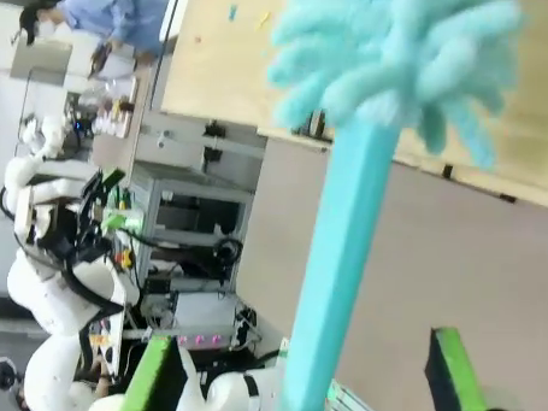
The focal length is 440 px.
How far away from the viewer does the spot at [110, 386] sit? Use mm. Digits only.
2203
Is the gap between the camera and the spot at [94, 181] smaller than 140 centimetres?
Yes.
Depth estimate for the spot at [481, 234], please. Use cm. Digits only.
55.3
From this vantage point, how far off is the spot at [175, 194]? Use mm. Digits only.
2330
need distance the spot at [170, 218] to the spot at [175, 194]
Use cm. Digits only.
13.3
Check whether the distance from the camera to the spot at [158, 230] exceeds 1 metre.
Yes.
